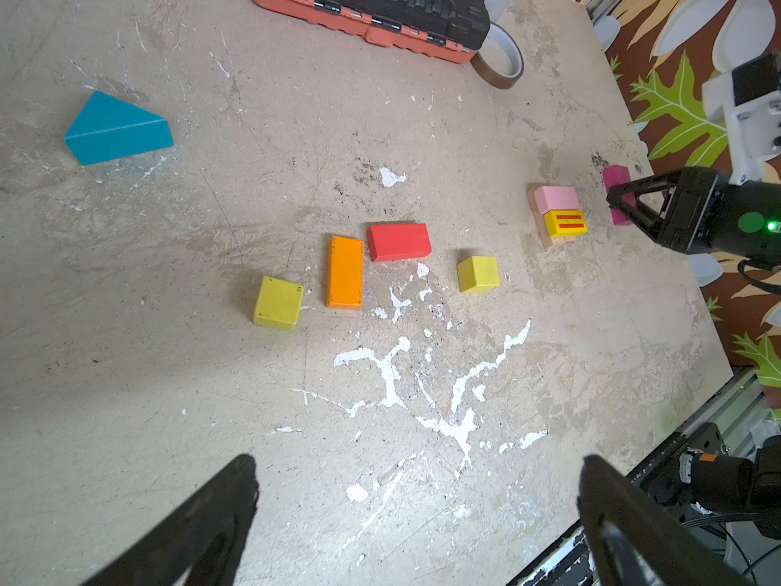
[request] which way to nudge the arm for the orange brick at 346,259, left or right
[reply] left
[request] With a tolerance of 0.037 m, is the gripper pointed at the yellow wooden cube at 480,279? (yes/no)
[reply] No
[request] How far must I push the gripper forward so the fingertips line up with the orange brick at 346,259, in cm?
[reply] 20.6
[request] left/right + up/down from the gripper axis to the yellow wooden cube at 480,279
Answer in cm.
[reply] 6.5 to the right, 5.0 down
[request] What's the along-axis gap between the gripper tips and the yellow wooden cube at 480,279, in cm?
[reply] 23.3
